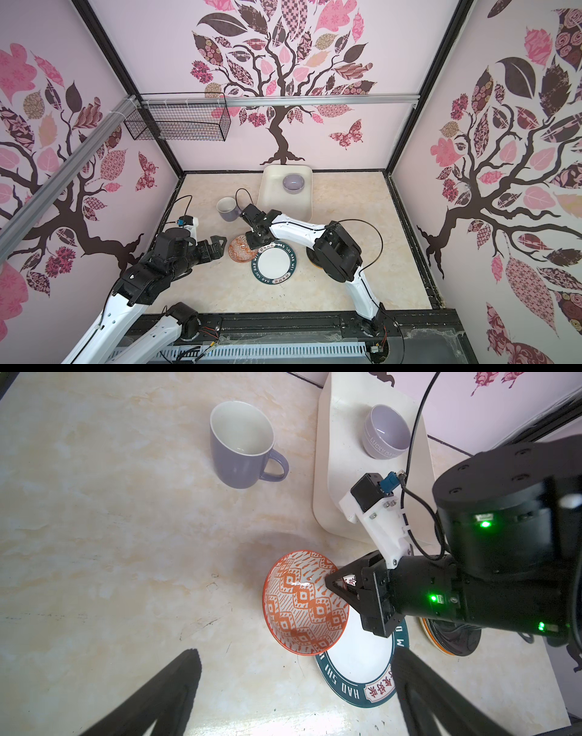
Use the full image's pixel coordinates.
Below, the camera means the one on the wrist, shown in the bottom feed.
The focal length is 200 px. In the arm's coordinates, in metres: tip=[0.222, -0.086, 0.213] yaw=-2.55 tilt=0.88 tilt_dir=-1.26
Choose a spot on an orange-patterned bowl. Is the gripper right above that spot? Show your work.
Orange-patterned bowl: pixel (302, 601)
Spot straight below the gripper: (242, 642)
Gap right in the image: about 0.074 m
Gap up in the image: about 0.048 m
Image right, in the arm's axes = (cos(yaw), sin(yaw)) = (cos(-2.55), sin(-2.55)) = (-0.830, -0.558)
Image up, in the arm's axes = (-sin(yaw), cos(yaw)) = (0.558, -0.830)
Move = gap right * image right + gap up * image up = 0.074 * (-0.830, -0.558) + 0.048 * (0.558, -0.830) = (-0.035, -0.081) m
Goal = tip + move = (0.222, -0.086) + (-0.035, -0.081) = (0.187, -0.167) m
Distance to move = sqrt((-0.035)^2 + (-0.081)^2) = 0.088 m
Lined up (within 0.02 m)? 0.088 >= 0.02, so no
